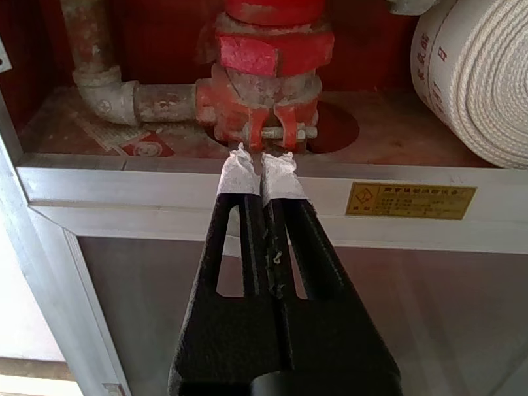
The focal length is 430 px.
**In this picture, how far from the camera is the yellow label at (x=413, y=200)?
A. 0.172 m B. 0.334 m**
B.

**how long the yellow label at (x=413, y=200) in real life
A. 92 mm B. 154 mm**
A.

